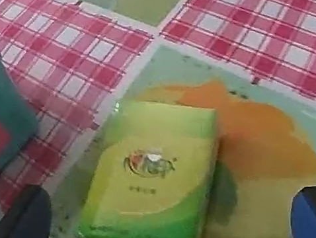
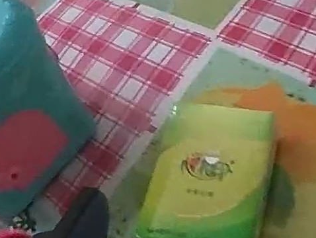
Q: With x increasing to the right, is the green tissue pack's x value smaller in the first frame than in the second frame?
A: Yes.
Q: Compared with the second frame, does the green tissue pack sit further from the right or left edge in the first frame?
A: Right.
